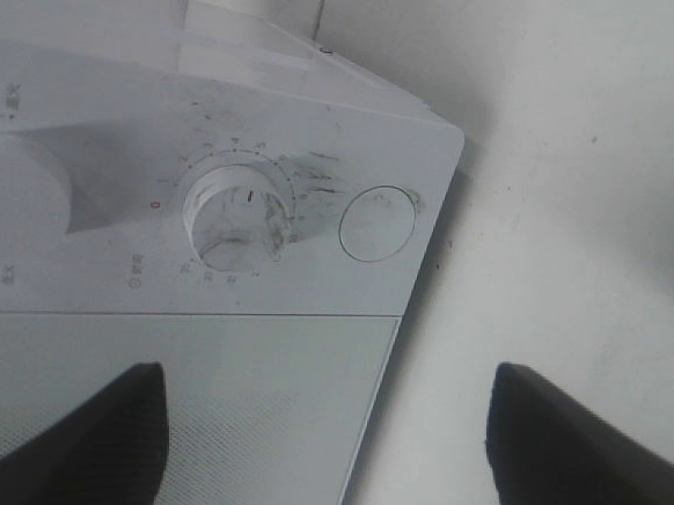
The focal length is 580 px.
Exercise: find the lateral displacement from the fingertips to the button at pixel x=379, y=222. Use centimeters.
2.5 centimeters to the right
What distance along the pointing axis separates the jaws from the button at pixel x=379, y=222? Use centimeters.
13.2 centimeters
